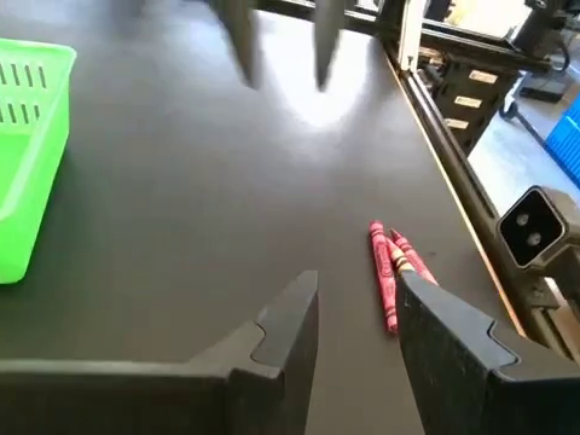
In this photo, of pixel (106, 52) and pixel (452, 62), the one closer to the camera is pixel (106, 52).
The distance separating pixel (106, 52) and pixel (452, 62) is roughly 48.8 cm.
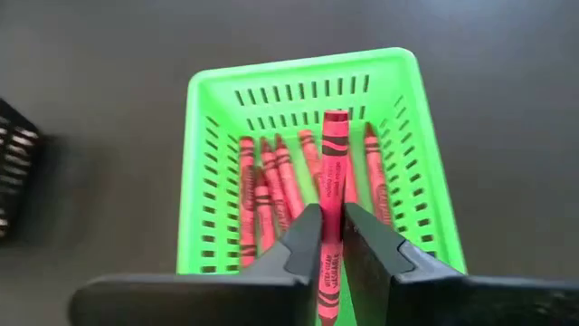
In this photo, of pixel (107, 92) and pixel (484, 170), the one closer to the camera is pixel (484, 170).
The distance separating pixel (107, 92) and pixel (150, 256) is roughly 13.6 cm.
